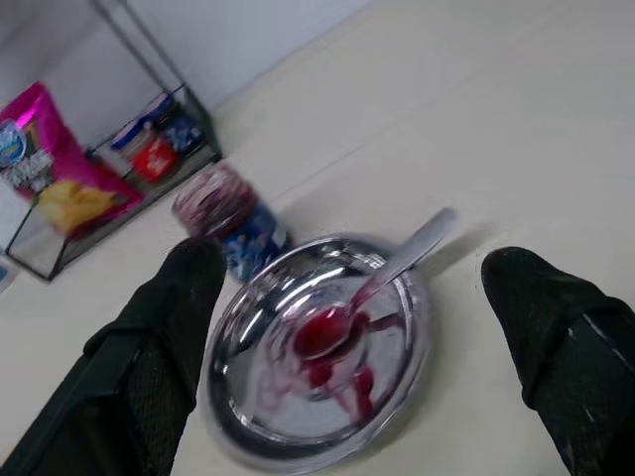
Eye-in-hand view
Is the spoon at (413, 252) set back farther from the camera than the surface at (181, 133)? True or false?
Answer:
false
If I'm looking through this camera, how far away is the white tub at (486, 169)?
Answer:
not in frame
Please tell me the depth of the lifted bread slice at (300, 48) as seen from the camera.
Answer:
lifted bread slice not found
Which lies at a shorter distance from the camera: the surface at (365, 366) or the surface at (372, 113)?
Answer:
the surface at (365, 366)
